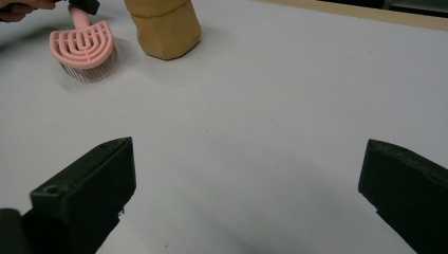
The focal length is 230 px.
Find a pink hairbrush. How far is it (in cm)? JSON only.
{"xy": [82, 50], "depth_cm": 28.1}
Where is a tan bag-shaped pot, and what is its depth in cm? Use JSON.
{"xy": [164, 18], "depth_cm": 25.9}
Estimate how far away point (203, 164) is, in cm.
18.8
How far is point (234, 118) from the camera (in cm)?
21.9
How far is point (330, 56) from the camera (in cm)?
26.8
